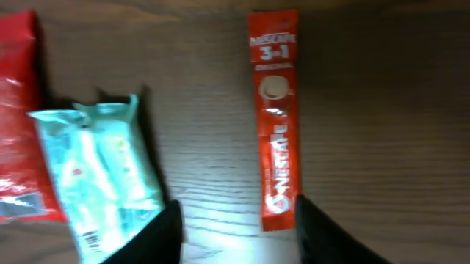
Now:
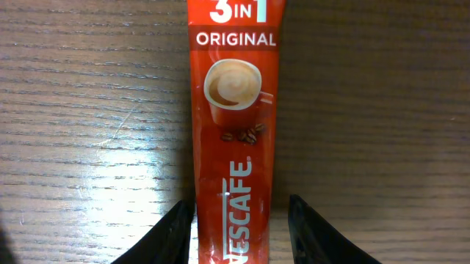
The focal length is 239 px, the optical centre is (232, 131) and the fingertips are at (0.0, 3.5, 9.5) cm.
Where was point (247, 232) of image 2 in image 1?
[287, 163]
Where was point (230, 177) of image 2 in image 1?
[275, 133]
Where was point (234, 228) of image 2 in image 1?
[279, 161]
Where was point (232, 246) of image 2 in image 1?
[278, 172]
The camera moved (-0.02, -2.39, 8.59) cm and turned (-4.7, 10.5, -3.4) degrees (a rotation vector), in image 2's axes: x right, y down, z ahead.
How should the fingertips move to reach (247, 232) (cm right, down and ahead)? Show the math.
Match in image 1: (287, 163)
Lens distortion: small
Corrected for the turn = (287, 163) rotated by (4.7, -10.5, 3.4) degrees = (241, 144)
Shift in y = 144 − 232 = -88 px
Pixels from centre = 144 − 131 = 13 px
Depth = (focal length × move down − pixels from centre × move ahead) ÷ shift = (239 × (-2.39) − 13 × 8.59) ÷ (-88) = (-571.21 − 111.67) ÷ (-88) = -682.88 ÷ (-88) = 7.8 cm
Right of the camera = (x − centre x) × depth ÷ focal length = (247 − 232) × 7.8 ÷ 239 = 0.5 cm
Down from the camera = (y − centre y) × depth ÷ focal length = (232 − 131) × 7.8 ÷ 239 = 3.3 cm
From the fingertips = (right, down, depth) − fingertips = (0.5, 3.3, 7.8) − (0.0, 3.5, 9.5) = (0.5, -0.2, -1.7) cm
If I closed now, would that point be between the fingertips? yes
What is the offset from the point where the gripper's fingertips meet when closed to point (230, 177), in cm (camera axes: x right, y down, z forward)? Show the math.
Match in image 1: (275, 133)
Lens distortion: small
Corrected for the turn = (275, 133) rotated by (4.7, -10.5, 3.4) degrees = (231, 115)
Shift in y = 115 − 177 = -62 px
Pixels from centre = 115 − 131 = -16 px
Depth = (focal length × move down − pixels from centre × move ahead) ÷ shift = (239 × (-2.39) − (-16) × 8.59) ÷ (-62) = (-571.21 − (-137.44)) ÷ (-62) = -433.77 ÷ (-62) = 7.0 cm
Right of the camera = (x − centre x) × depth ÷ focal length = (230 − 232) × 7.0 ÷ 239 = -0.1 cm
Down from the camera = (y − centre y) × depth ÷ focal length = (177 − 131) × 7.0 ÷ 239 = 1.3 cm
From the fingertips = (right, down, depth) − fingertips = (-0.1, 1.3, 7.0) − (0.0, 3.5, 9.5) = (-0.1, -2.2, -2.5) cm
If I closed now, would that point be between the fingertips? no
